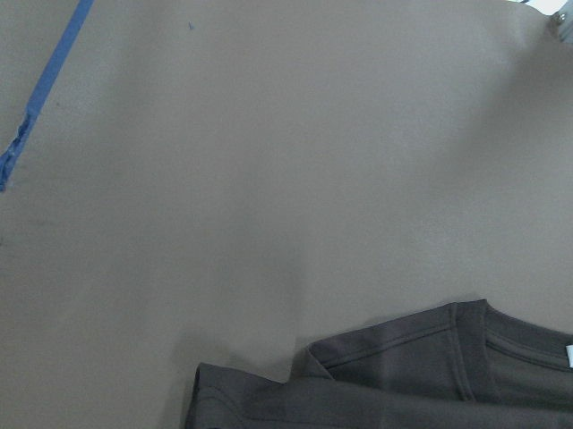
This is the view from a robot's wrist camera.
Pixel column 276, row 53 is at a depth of 0.311 meters.
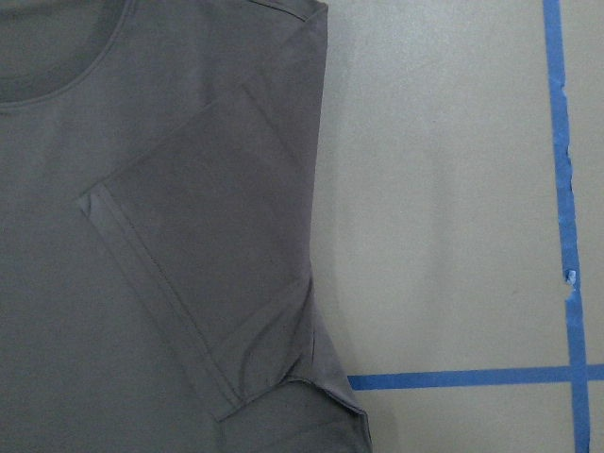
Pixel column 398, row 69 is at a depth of 0.279 meters.
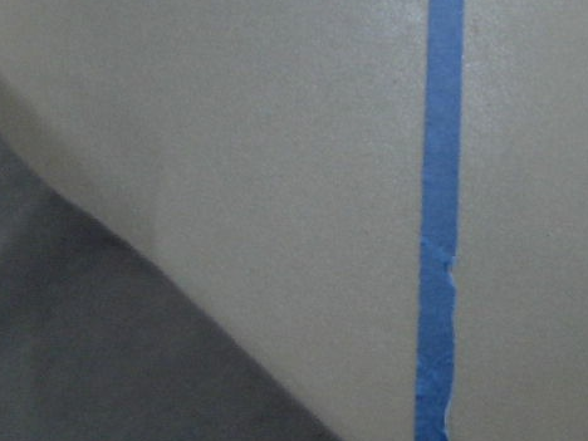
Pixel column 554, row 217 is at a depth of 0.158 meters.
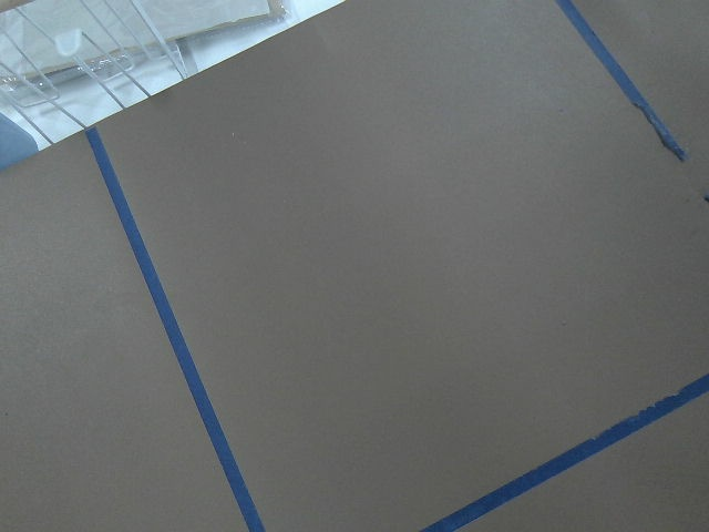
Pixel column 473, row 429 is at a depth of 0.362 meters.
